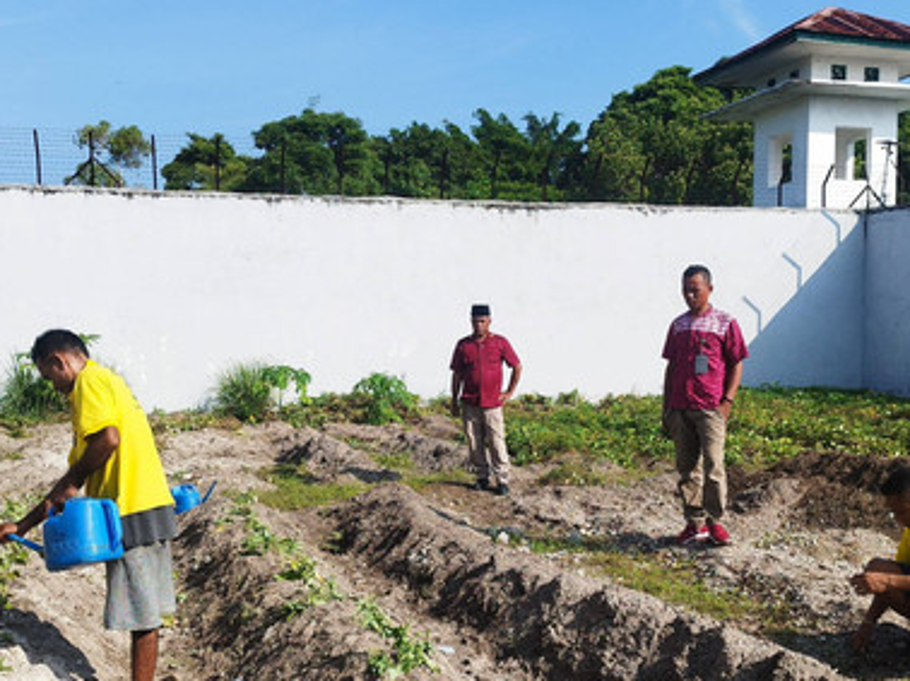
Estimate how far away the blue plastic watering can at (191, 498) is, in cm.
504.3
